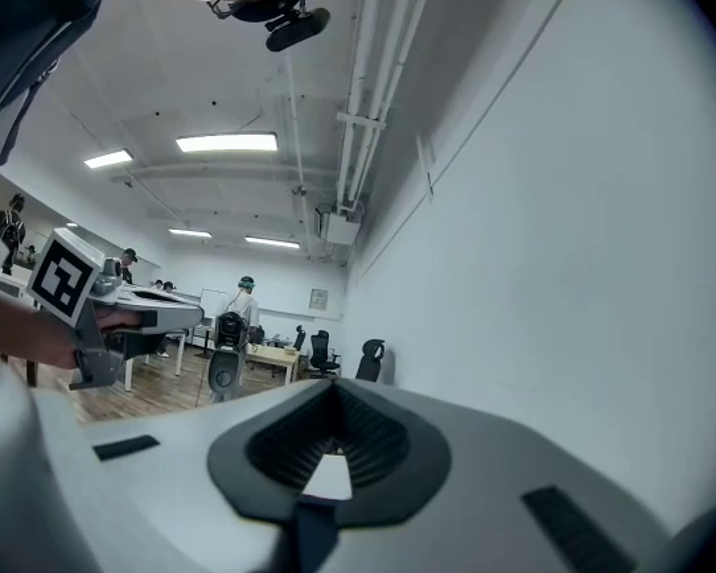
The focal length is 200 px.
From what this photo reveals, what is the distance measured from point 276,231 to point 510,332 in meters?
4.433

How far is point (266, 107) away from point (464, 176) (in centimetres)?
243.5

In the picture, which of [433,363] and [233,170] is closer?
[433,363]

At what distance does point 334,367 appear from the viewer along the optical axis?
394.8 centimetres

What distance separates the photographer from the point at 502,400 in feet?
1.734

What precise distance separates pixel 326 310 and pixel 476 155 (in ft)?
13.948

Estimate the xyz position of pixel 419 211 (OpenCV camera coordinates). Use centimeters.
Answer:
(44.8, -53.2, 137.5)

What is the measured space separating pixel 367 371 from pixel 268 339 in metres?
3.547

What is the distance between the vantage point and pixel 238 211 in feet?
12.008

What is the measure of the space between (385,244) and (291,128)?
76.18 inches

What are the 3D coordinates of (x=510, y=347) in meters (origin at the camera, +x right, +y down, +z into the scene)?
(0.487, 0.194, 0.554)

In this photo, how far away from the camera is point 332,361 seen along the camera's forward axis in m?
4.280

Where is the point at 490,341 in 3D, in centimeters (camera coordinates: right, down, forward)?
(47.2, 19.3, 64.3)

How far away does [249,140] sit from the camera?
1467mm

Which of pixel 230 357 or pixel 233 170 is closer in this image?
pixel 230 357

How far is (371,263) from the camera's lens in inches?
104.75

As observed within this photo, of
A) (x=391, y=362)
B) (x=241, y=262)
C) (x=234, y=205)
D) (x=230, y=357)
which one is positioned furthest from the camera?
(x=241, y=262)

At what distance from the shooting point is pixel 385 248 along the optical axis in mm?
2153

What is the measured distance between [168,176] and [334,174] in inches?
118.89

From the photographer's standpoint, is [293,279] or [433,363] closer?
[433,363]

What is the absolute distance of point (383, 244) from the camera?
2.172m

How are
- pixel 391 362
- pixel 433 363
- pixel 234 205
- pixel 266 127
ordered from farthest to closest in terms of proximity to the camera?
pixel 234 205 → pixel 266 127 → pixel 391 362 → pixel 433 363

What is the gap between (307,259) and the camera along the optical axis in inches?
186.40
